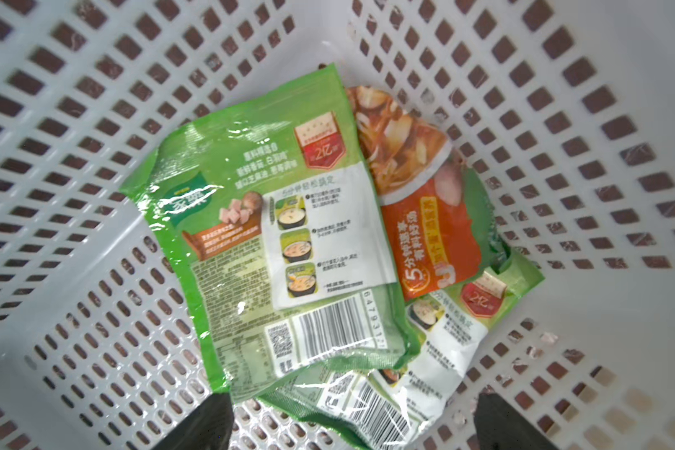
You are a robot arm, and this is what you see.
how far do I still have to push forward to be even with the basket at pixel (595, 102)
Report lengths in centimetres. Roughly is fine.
4 centimetres
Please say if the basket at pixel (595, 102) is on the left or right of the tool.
Right
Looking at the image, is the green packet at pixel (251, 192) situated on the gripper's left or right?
Left
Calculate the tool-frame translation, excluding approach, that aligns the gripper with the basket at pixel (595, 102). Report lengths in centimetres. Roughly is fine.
Right: 8 centimetres; up: 9 centimetres
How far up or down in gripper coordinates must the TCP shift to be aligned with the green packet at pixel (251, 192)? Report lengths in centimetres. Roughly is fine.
Up: 4 centimetres
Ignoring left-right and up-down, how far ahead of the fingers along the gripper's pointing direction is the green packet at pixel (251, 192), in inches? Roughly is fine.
4 inches
